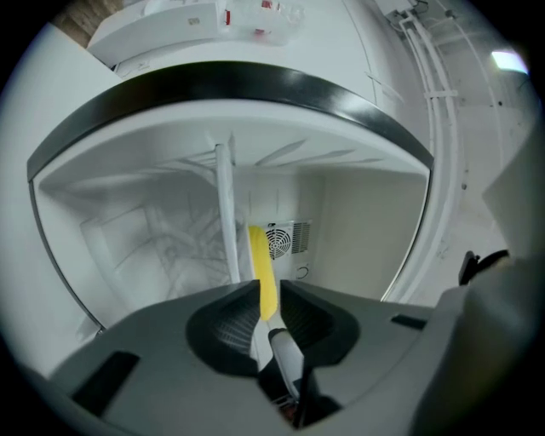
Measure how far point x=346, y=264 and point x=348, y=265 are from each other. (in centimeters)
Roughly 0.8 centimeters.
Distance from camera to point x=364, y=267: does it exceed 40 centimeters?
No.
How far back is point x=275, y=231 relative to point x=379, y=263, as seen by the camera? (in centimeters)
Roughly 11.7 centimeters.
